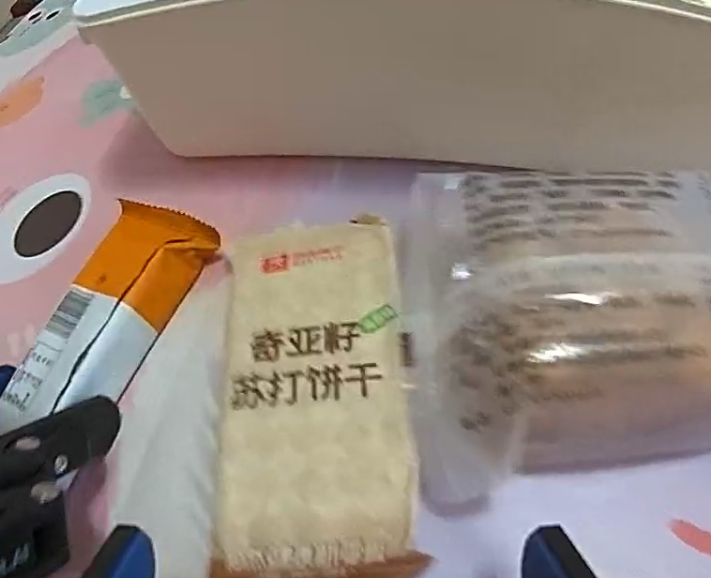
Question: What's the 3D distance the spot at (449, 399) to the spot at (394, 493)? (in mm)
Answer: 29

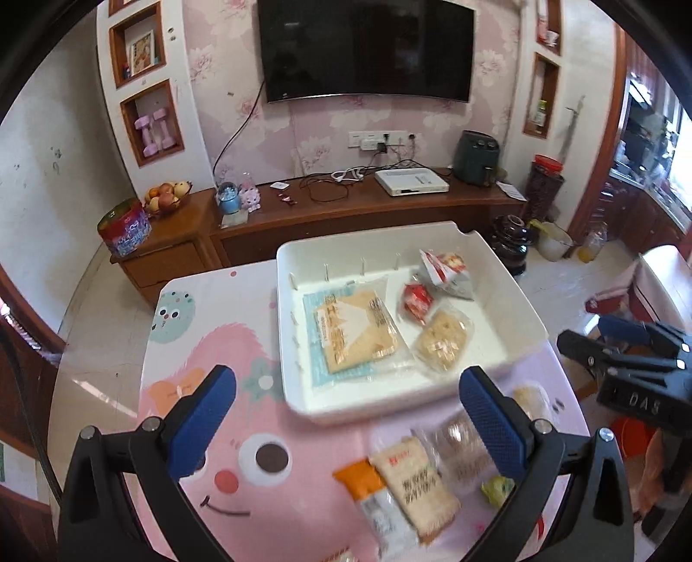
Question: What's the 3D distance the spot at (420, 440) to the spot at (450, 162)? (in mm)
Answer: 1652

